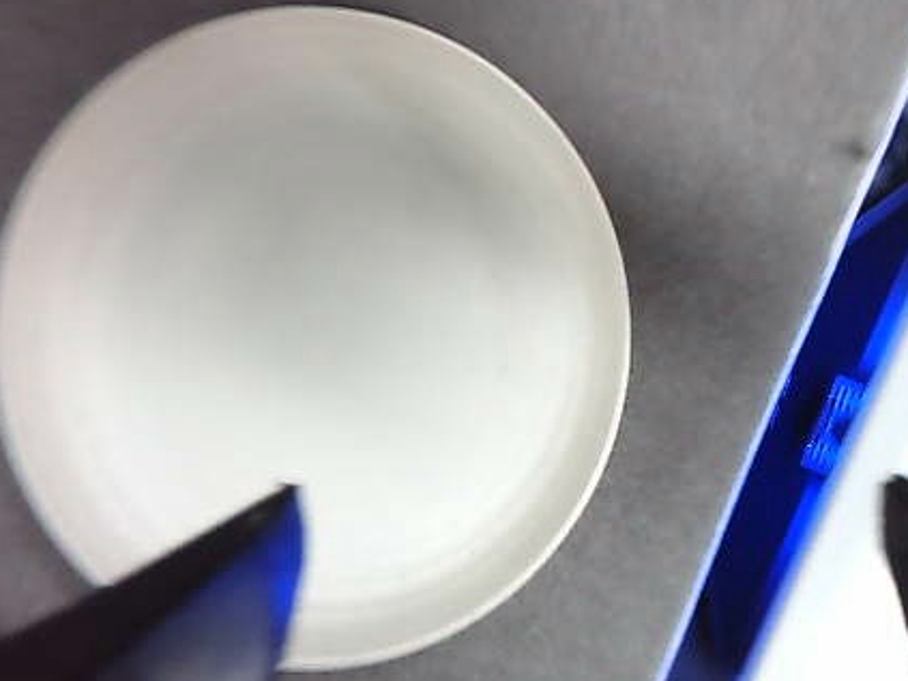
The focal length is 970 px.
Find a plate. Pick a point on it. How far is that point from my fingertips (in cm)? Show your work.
Where the fingertips would meet: pixel (593, 511), depth: about 13.3 cm
Plate: pixel (308, 254), depth: about 31.0 cm
Forward = object depth - fingertip depth = 31.0 - 13.3 = 17.7 cm
Right of the fingertips: about -9.1 cm
Down from the fingertips: about -4.6 cm
Straight-line distance = sqrt(forward^2 + right^2 + down^2) = sqrt(17.7^2 + (-9.1)^2 + (-4.6)^2) = 20.4 cm
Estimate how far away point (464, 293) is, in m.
0.304
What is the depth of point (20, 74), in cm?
32.7
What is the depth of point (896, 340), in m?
0.302
